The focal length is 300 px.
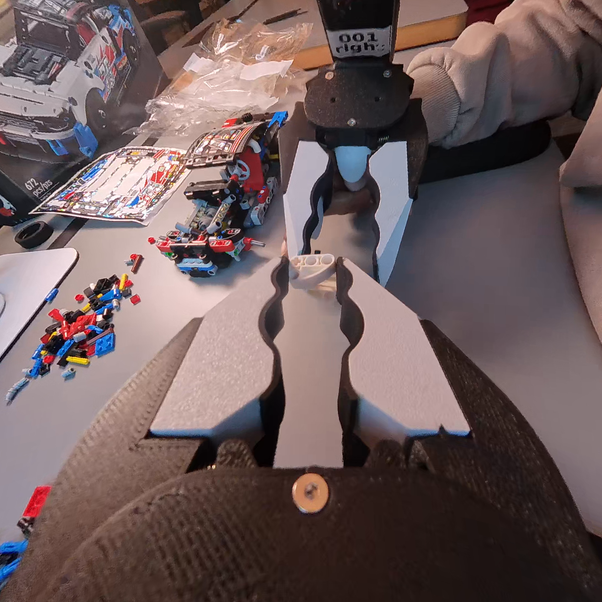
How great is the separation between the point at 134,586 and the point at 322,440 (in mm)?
158

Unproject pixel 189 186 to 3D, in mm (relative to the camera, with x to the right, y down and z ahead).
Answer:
(-115, -122, 311)

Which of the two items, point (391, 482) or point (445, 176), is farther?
point (445, 176)

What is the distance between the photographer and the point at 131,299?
0.31m

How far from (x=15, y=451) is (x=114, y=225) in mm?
276

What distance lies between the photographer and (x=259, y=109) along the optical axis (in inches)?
19.12

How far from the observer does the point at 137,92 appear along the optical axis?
1.880ft

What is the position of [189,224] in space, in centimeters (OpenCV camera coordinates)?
(-11.1, -7.9, 30.1)

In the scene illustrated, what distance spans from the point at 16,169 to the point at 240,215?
0.37 m

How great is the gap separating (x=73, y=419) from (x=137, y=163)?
1.244 ft

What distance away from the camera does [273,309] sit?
10.2cm

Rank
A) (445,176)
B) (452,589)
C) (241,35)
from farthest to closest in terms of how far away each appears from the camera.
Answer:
(241,35)
(445,176)
(452,589)

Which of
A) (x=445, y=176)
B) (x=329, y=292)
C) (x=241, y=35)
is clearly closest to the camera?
(x=329, y=292)

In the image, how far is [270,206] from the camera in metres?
0.35

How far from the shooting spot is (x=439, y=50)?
0.835 ft

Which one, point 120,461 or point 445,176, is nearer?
point 120,461

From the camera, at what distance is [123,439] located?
6.4 cm

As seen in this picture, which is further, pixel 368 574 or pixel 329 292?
pixel 329 292

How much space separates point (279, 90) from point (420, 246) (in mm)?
433

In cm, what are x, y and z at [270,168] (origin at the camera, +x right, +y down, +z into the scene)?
(-3.9, -17.9, 39.2)

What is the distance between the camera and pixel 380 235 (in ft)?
0.61

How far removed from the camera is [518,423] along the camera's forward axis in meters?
0.06

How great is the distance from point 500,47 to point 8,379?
53.3 cm
